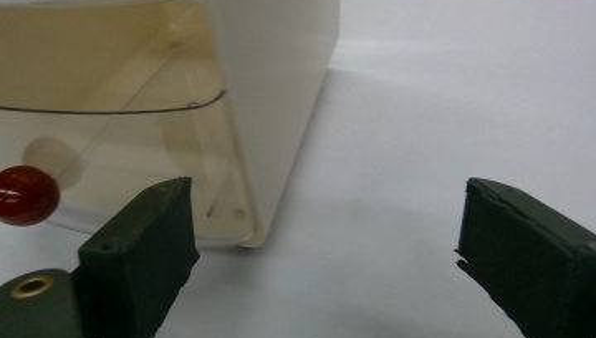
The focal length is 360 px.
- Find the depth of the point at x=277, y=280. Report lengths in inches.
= 5.6
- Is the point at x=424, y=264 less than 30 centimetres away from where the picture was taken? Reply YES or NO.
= YES.
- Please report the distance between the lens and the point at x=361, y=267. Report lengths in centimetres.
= 14.3
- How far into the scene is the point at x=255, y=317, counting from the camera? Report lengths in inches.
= 5.2
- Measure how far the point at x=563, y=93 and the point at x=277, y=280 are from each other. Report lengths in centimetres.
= 19.5
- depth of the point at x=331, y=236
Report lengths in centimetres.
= 15.4
